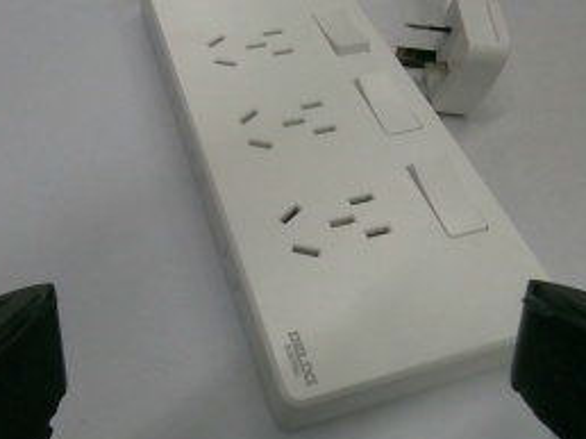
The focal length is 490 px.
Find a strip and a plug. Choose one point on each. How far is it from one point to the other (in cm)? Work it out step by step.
Strip: pixel (335, 192), depth: about 15.6 cm
Plug: pixel (464, 51), depth: about 18.4 cm
Gap in the image plane: about 8.0 cm
Depth gap = 18.4 - 15.6 = 2.8 cm
Distance = sqrt(gap in the image plane^2 + depth gap^2) = sqrt(8.0^2 + 2.8^2) = 8.5 cm
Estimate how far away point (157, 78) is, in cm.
21.9
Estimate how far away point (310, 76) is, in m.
0.184
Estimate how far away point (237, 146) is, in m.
0.166
